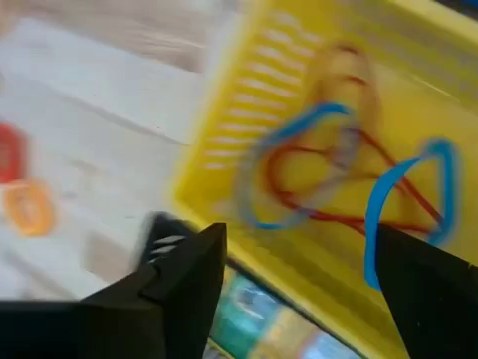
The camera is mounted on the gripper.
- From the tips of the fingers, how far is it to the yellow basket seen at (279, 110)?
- 7.8 cm
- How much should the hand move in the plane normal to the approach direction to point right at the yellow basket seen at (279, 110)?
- 0.6 cm left, then 3.1 cm up
